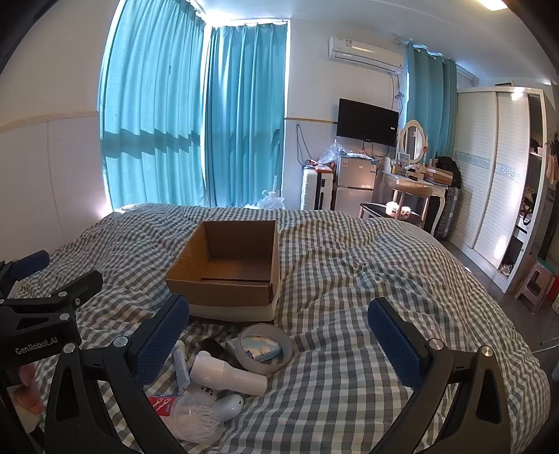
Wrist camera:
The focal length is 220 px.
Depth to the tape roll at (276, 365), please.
0.260 meters
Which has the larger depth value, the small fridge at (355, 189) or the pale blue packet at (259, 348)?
The small fridge
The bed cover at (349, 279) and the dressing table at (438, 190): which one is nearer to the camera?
The bed cover
